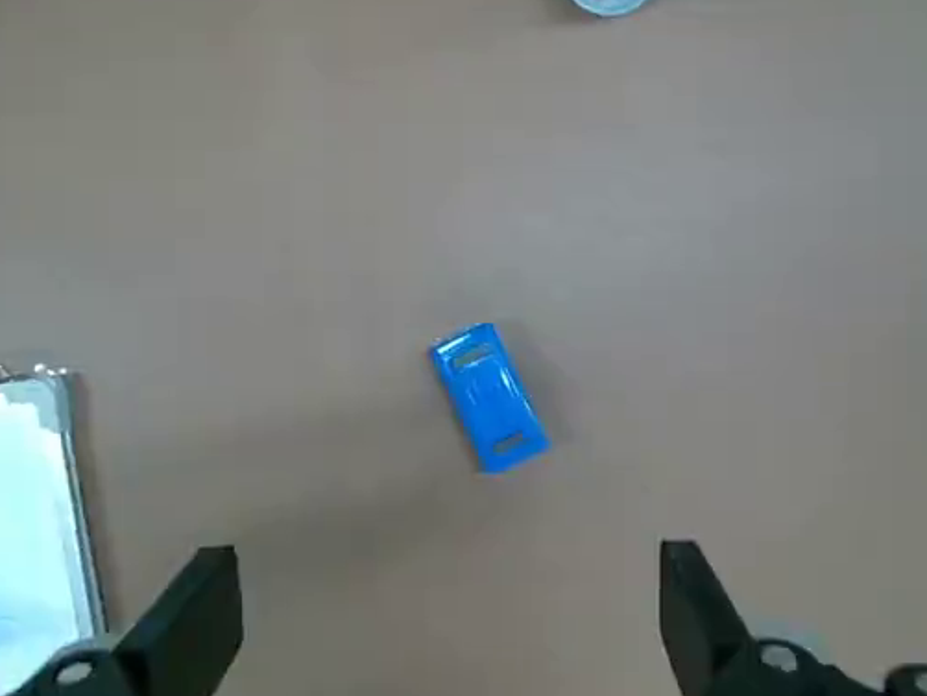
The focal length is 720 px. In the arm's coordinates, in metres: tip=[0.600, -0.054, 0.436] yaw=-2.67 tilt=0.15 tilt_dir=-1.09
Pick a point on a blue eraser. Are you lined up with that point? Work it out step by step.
Blue eraser: at (475, 366)
Going straight down, the gripper lands at: (487, 384)
Gap right in the picture ≈ -0.009 m
Gap up in the picture ≈ 0.013 m
Picture right, in the arm's axes = (cos(yaw), sin(yaw)) = (cos(-2.67), sin(-2.67)) = (-0.891, -0.454)
Picture up, in the arm's axes = (-sin(yaw), cos(yaw)) = (0.454, -0.891)
Move = gap right × picture right + gap up × picture up = -0.009 × (-0.891, -0.454) + 0.013 × (0.454, -0.891) = (0.014, -0.007) m
New position = tip + move = (0.600, -0.054) + (0.014, -0.007) = (0.614, -0.061) m
Length of the move = √(0.014² + (-0.007)²) = 0.016 m
Lined up (within 0.02 m)? 0.016 < 0.02, so yes
